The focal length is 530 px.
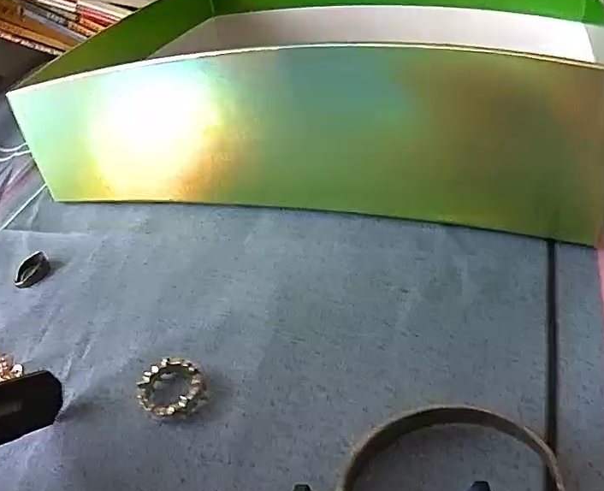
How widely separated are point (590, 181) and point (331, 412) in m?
0.116

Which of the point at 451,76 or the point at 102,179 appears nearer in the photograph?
the point at 451,76

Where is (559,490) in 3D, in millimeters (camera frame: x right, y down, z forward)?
(64, 60, 111)

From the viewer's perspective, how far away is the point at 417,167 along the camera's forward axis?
0.187 m

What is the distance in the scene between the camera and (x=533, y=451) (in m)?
0.122

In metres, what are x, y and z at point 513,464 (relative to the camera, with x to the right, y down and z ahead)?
(0.055, 0.056, 0.120)

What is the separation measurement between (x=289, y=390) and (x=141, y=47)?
268mm

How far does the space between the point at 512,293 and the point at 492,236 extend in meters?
0.031

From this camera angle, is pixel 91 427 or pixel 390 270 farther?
pixel 390 270

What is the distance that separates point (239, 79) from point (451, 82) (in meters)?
0.075

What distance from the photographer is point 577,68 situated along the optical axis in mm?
139

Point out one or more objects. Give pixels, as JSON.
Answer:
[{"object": "silver bangle", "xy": [453, 417]}, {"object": "thin black cable", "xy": [550, 340]}]

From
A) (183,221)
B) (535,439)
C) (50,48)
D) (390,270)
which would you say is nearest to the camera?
(535,439)

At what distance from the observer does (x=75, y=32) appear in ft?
1.763

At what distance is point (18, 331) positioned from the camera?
20.3 centimetres

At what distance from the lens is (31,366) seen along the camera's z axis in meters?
0.185

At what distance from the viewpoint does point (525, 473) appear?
117 millimetres

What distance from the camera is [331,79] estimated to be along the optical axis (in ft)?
0.576
